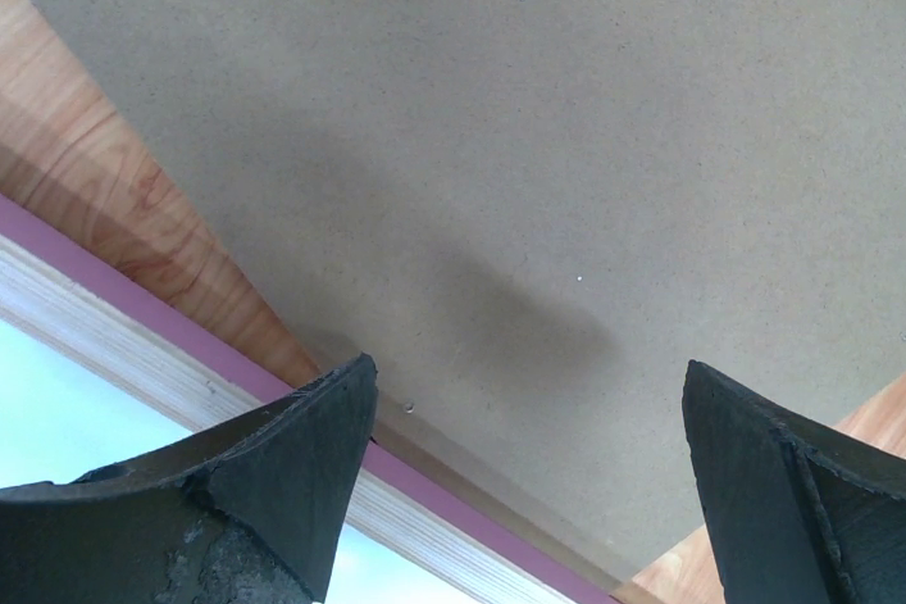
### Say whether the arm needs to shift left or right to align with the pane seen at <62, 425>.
left

